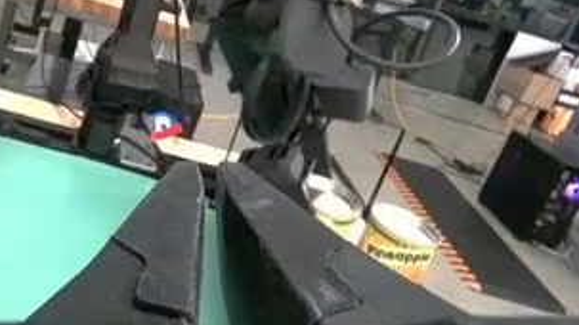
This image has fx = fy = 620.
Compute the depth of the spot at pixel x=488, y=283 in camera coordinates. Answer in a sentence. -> The camera is separated from the spot at pixel x=488, y=283 by 3.09 m.
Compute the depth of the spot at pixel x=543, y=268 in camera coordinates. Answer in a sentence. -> The camera is separated from the spot at pixel x=543, y=268 by 3.54 m.
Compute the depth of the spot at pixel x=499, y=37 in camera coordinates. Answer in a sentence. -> The camera is separated from the spot at pixel x=499, y=37 by 5.04 m.
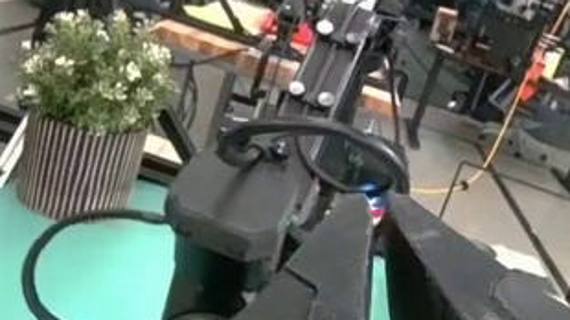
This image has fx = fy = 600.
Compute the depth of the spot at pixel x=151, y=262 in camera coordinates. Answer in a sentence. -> The camera is separated from the spot at pixel x=151, y=262 by 0.66 m.
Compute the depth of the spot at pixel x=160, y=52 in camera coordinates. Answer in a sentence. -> The camera is separated from the spot at pixel x=160, y=52 by 0.69 m.
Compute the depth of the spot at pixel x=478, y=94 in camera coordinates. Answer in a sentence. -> The camera is separated from the spot at pixel x=478, y=94 by 4.35 m.
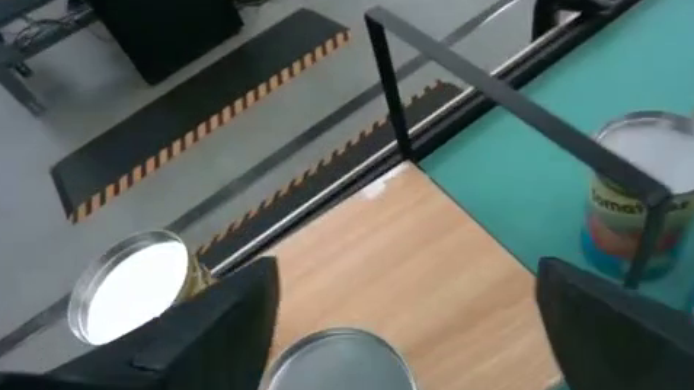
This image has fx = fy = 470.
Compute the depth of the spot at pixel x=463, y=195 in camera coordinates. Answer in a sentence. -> The camera is separated from the spot at pixel x=463, y=195 by 0.40 m.
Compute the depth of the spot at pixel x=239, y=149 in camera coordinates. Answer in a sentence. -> The camera is separated from the spot at pixel x=239, y=149 by 1.89 m.
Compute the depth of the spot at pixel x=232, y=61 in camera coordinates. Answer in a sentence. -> The camera is separated from the spot at pixel x=232, y=61 by 2.35 m.
